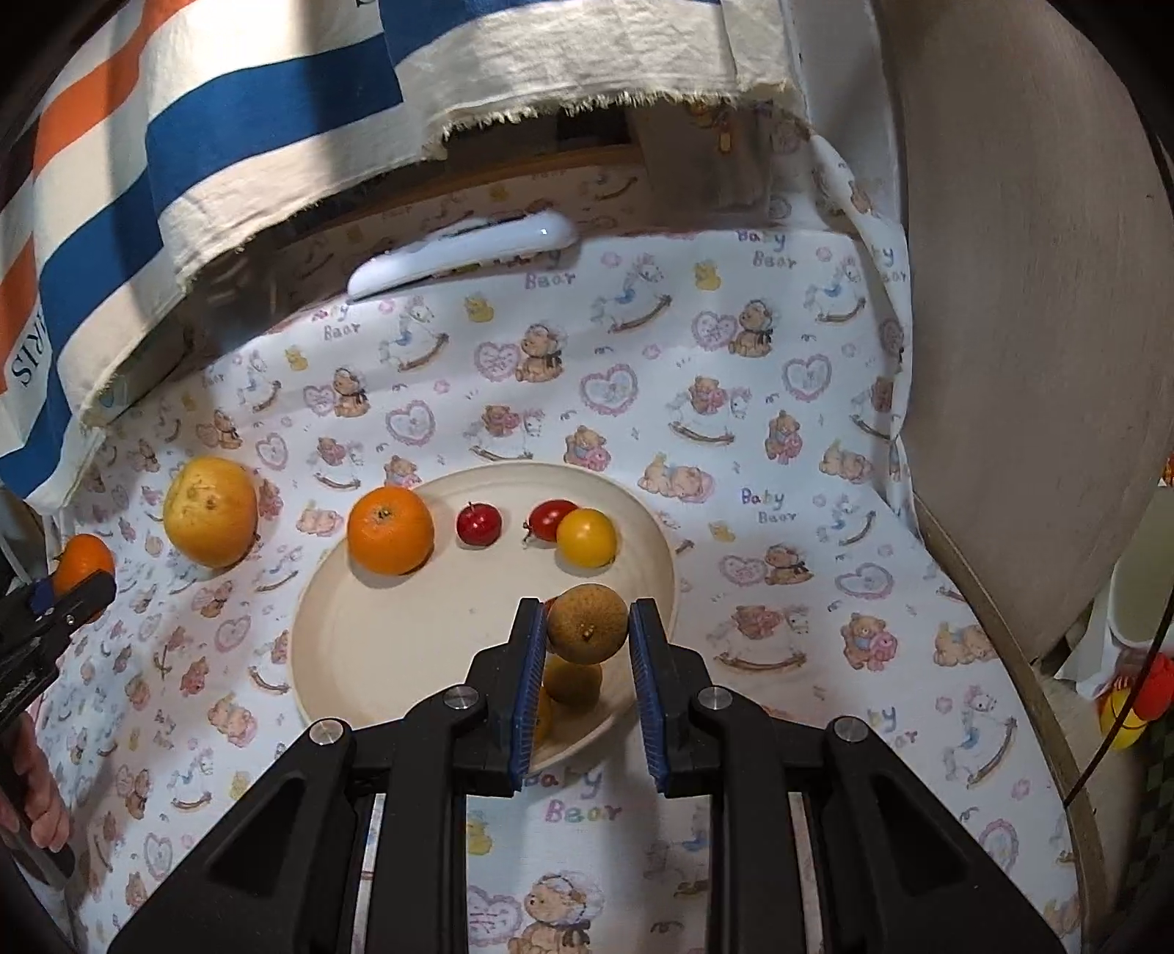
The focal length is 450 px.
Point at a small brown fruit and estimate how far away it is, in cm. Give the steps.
Location: (588, 625)
Opposite edges: (587, 583), (587, 665)
Apparent size = 665 - 583 = 82 px
Real size ≈ 2.4 cm
Distance from the camera = focal length * real size / apparent size = 450 * 2.4 / 82 = 13.2 cm
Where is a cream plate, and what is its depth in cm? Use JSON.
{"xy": [381, 646], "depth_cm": 20.0}
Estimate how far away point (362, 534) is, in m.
0.219
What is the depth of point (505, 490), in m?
0.272
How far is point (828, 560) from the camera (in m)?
0.235
